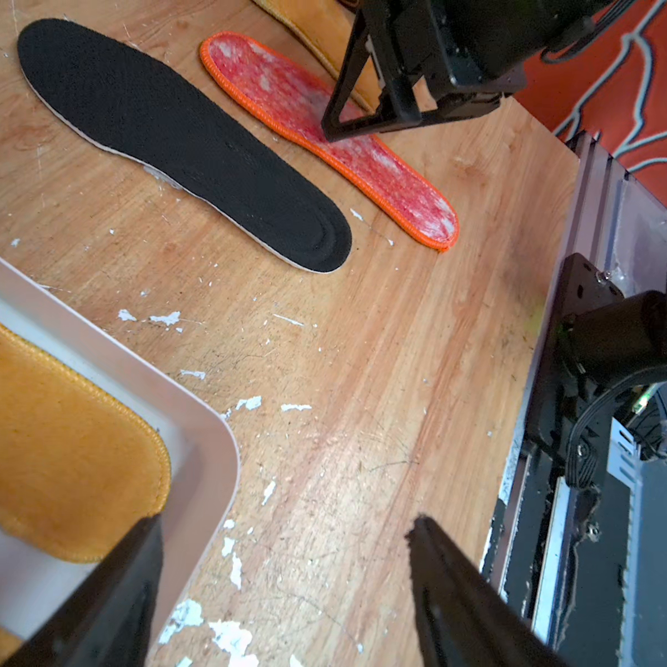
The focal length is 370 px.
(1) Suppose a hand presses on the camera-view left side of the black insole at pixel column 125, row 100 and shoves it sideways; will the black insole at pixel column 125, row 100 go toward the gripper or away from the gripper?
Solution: toward the gripper
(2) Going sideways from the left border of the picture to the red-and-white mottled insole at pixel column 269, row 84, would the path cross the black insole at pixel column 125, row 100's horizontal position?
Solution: yes
